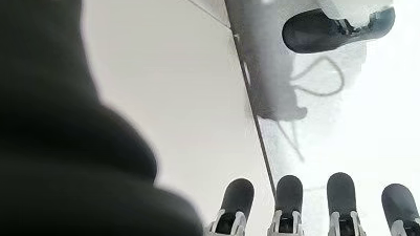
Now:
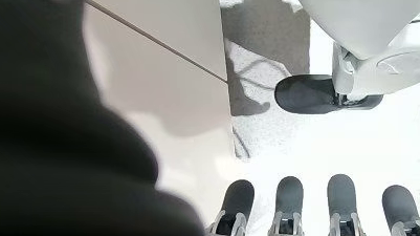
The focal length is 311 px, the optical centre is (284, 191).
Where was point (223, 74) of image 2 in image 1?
[225, 22]
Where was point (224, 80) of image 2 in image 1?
[226, 23]
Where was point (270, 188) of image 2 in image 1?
[293, 136]
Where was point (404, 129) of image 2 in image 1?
out of view
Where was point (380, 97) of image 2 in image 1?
[392, 18]
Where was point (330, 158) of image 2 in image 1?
[349, 96]
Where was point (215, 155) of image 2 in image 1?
[223, 96]
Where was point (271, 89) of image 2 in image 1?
[280, 36]
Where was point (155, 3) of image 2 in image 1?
out of view
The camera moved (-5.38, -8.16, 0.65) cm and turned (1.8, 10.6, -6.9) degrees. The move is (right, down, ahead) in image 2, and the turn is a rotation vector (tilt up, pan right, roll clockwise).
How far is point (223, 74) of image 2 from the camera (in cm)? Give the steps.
Match in image 1: (225, 22)
Lens distortion: small
Without the rotation = (225, 22) rotated by (-1.8, -10.6, 6.9) degrees = (186, 17)
Shift in y = 17 − 74 = -57 px
Pixels from centre = 17 − 191 = -174 px
Depth = (focal length × move down − pixels from centre × move ahead) ÷ shift = (311 × (-8.16) − (-174) × 0.65) ÷ (-57) = (-2537.76 − (-113.1)) ÷ (-57) = -2424.66 ÷ (-57) = 42.5 cm
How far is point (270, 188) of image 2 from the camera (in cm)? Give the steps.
Match in image 1: (293, 136)
Lens distortion: small
Without the rotation = (293, 136) rotated by (-1.8, -10.6, 6.9) degrees = (241, 144)
Shift in y = 144 − 188 = -44 px
Pixels from centre = 144 − 191 = -47 px
Depth = (focal length × move down − pixels from centre × move ahead) ÷ shift = (311 × (-8.16) − (-47) × 0.65) ÷ (-44) = (-2537.76 − (-30.55)) ÷ (-44) = -2507.21 ÷ (-44) = 57.0 cm
